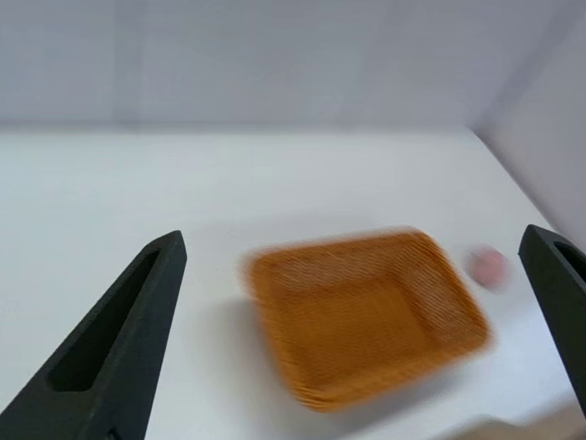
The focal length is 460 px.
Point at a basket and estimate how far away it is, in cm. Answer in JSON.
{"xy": [371, 316], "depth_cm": 61.4}
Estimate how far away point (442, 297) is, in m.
0.612
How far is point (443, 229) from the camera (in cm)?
80.1
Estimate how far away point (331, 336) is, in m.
0.576
